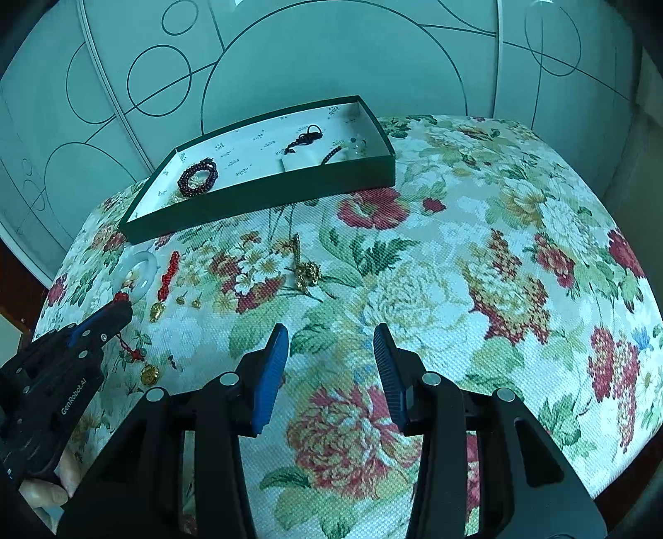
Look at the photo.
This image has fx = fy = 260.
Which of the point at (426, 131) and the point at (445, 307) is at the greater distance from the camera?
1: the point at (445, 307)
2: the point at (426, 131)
2
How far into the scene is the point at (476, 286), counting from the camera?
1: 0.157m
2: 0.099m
1
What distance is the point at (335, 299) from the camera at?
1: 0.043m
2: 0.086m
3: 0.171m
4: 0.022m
3
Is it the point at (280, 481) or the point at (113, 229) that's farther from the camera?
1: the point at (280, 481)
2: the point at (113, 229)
2
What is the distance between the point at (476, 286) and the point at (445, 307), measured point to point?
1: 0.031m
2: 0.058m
1
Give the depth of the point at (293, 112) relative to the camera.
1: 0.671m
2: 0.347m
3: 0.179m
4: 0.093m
2
